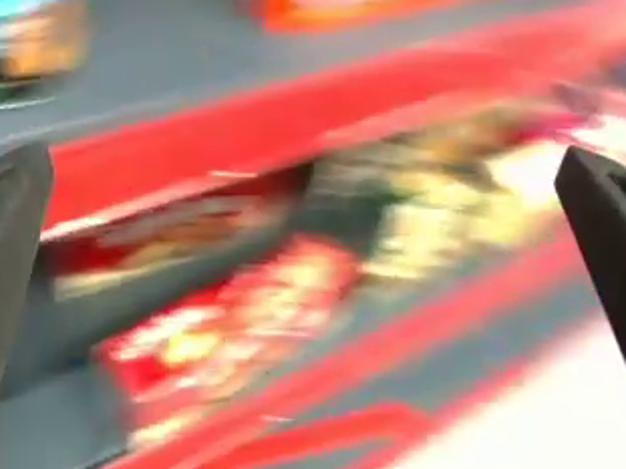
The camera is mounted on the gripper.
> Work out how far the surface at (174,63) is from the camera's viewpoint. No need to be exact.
About 34 cm.
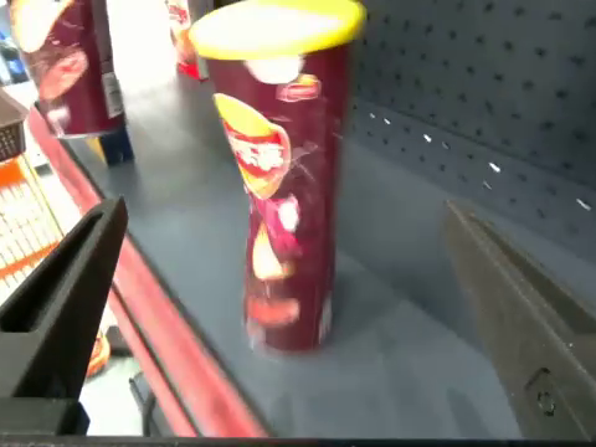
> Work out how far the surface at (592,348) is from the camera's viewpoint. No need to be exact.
About 8 cm.
